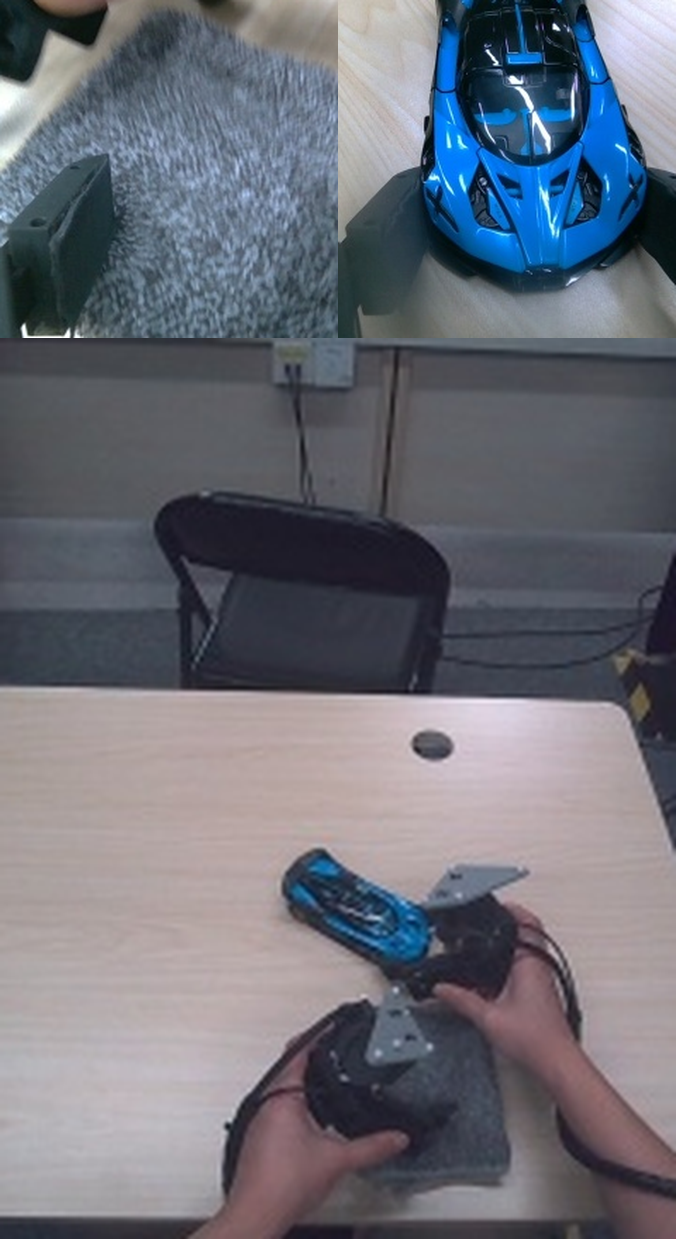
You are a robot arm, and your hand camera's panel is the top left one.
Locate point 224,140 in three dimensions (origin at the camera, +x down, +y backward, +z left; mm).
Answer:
(-9, -110, -17)

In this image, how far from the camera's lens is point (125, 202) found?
0.102m

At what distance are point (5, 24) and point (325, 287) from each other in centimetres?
10.1

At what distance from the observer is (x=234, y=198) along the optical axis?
10.0 centimetres

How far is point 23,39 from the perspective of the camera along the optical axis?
9.6 centimetres

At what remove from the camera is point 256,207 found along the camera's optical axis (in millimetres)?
98

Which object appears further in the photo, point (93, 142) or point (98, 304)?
point (93, 142)

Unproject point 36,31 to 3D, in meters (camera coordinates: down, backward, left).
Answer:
(-0.036, -0.098, 0.035)

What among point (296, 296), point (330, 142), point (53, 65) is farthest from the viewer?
point (53, 65)

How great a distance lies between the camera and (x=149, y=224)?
0.319ft

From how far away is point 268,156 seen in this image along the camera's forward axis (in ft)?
0.347

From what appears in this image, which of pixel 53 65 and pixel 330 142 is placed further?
pixel 53 65

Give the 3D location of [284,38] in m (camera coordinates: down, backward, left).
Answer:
(-0.063, -0.172, -0.056)

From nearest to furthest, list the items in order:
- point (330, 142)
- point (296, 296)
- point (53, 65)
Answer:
point (296, 296) < point (330, 142) < point (53, 65)

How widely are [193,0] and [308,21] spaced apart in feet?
0.192

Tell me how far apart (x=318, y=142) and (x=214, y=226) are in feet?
0.138

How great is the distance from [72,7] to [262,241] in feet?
0.258

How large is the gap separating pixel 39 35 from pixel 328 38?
137mm

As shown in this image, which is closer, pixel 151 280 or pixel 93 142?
pixel 151 280

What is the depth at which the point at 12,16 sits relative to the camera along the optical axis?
9.4 centimetres

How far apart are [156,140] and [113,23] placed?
0.091m

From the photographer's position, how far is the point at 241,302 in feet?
0.281

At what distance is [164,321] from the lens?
8.5 cm
